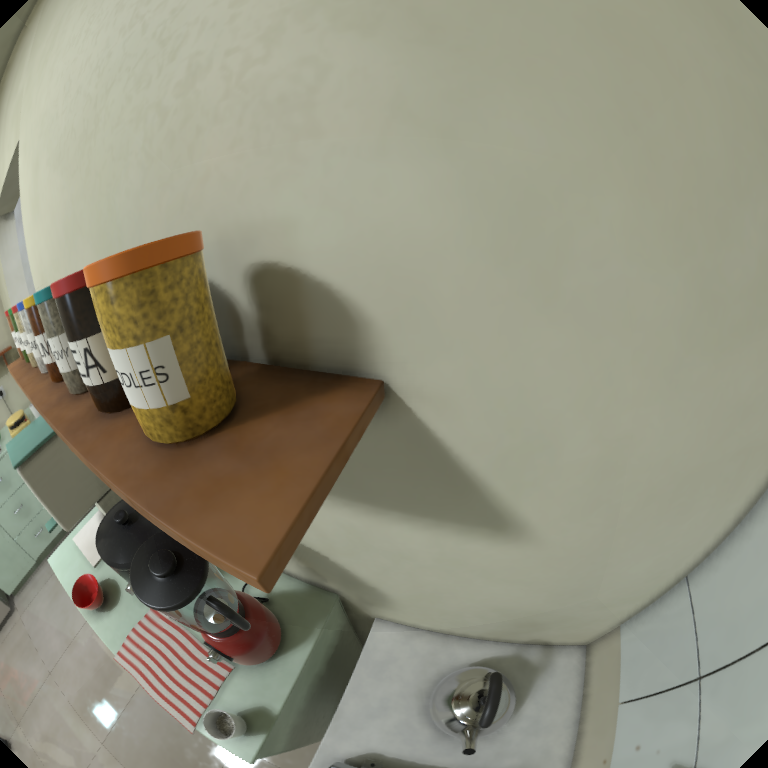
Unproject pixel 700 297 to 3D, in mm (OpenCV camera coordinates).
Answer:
(248, -68, 151)

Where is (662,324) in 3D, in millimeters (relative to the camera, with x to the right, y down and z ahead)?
(218, -47, 176)

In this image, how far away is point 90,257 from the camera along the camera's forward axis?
34.9 centimetres

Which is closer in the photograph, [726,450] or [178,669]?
[726,450]

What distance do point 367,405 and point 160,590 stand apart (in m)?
0.415

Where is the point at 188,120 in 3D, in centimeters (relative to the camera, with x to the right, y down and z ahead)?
(-20.1, -27.1, 19.8)

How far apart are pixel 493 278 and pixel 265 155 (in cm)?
21.6

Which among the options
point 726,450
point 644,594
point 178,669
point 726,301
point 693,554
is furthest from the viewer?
point 178,669

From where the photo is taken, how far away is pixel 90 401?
0.267 meters

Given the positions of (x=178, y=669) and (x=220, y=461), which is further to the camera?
(x=178, y=669)

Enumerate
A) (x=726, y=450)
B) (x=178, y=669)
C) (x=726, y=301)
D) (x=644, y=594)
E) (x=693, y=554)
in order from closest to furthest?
(x=726, y=301) → (x=726, y=450) → (x=693, y=554) → (x=644, y=594) → (x=178, y=669)

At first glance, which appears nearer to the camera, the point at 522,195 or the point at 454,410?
the point at 522,195

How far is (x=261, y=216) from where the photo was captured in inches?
9.38

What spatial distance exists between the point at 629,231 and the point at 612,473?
0.231 metres

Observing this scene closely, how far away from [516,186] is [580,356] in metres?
0.137

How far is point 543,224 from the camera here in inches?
7.03

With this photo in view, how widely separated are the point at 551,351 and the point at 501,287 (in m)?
0.065

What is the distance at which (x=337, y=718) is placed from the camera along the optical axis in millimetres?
430

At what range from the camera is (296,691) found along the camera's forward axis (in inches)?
17.67

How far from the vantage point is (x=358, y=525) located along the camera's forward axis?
0.433 m

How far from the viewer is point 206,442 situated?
21.4cm

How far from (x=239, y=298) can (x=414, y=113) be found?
235 mm

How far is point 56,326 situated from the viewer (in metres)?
0.230
